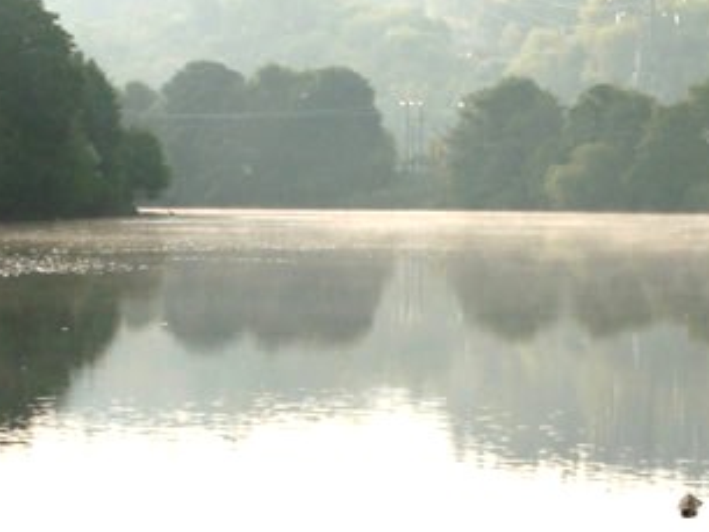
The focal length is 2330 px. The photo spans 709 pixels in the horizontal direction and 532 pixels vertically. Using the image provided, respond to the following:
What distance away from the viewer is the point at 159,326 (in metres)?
30.2

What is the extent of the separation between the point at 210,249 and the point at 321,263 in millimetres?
9334

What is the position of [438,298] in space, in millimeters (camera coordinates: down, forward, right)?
(538, 38527, 1378)

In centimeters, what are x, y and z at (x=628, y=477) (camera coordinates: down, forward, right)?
(139, 1535, 180)

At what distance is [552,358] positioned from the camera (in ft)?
84.1

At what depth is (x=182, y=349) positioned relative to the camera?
2653 centimetres

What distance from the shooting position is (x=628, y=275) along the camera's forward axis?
47.9m

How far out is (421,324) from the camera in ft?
105

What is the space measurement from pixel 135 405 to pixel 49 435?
275 cm

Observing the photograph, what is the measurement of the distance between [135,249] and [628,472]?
4673 cm

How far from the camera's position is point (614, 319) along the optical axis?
32686 millimetres

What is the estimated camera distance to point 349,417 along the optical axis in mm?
19424

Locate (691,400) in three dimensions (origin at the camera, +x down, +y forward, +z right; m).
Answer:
(1.19, 20.69, 2.98)

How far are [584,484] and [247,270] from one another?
33.6m

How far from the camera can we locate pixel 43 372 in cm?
2277

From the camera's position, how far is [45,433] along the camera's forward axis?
17510 millimetres

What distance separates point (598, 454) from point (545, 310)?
18295mm
